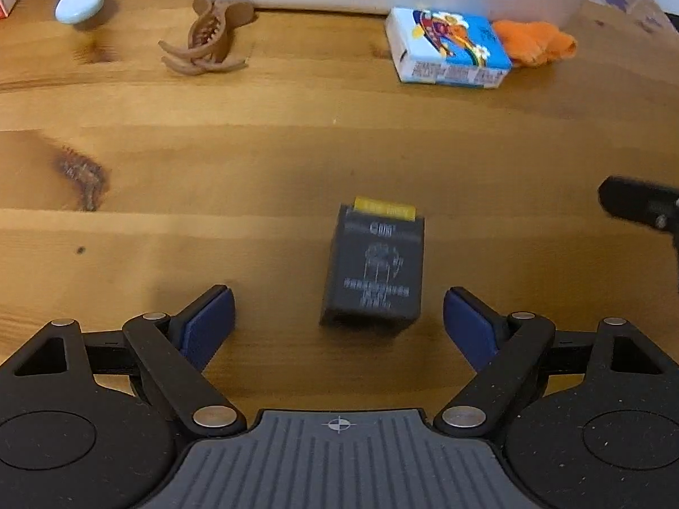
Set the gripper width for the small dark box seen at 372,270: how wide is it? In millimetres, please. Just the number.
33

What is the direct line distance between the wooden table seen at 59,117 and the small dark box seen at 372,270? In millimetres, please. Just the number.
188

What is the depth value of the brown hair clip seen at 206,41? In millimetres, please. Just the number.
218

In this picture, how far from the camera is the blue tissue pack seen at 445,46? In millimetres, please. Just the number.
220

Which is further off, the orange sock seen at 539,43 or the small dark box seen at 372,270?
orange sock

